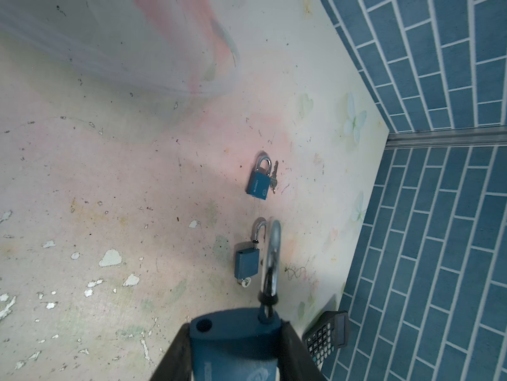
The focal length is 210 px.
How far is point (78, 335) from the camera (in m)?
0.225
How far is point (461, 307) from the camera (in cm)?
49.4
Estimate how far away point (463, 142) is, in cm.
55.6
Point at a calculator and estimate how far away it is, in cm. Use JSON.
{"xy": [325, 336], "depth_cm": 54.6}
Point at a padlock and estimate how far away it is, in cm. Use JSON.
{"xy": [258, 185], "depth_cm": 32.9}
